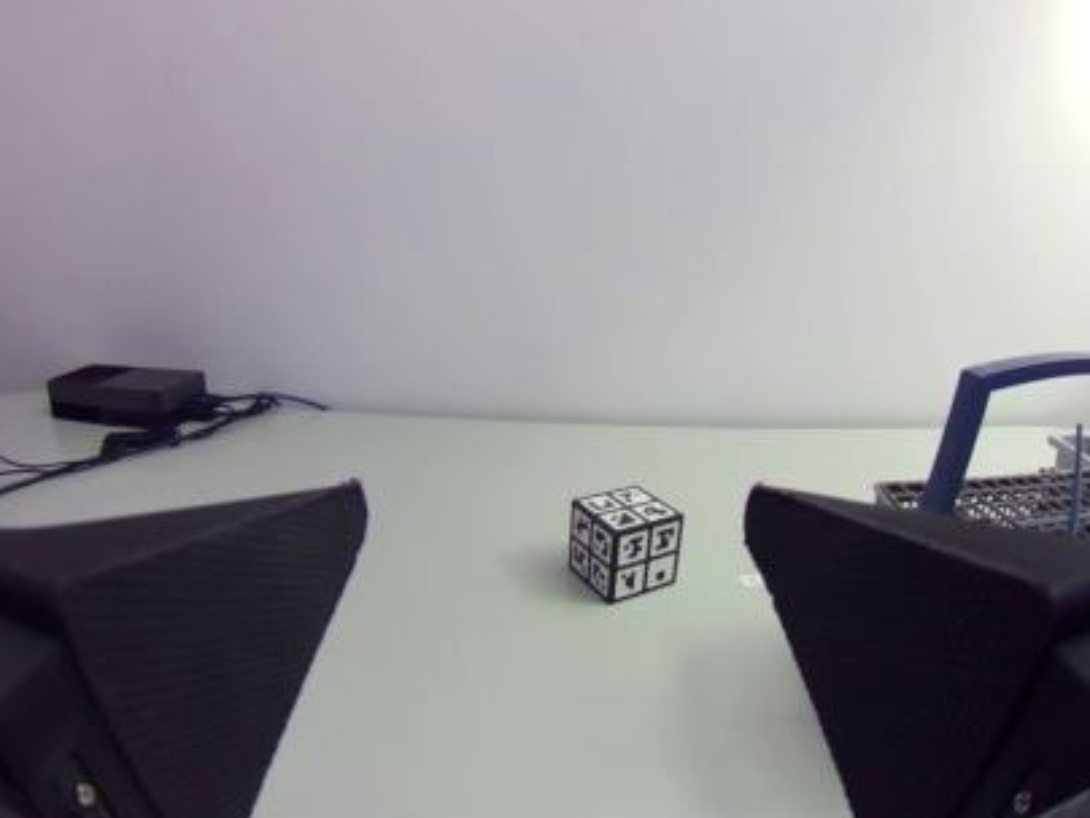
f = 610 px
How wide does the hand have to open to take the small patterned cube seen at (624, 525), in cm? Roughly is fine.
8
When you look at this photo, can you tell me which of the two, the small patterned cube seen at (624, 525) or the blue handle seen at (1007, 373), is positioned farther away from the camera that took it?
small patterned cube
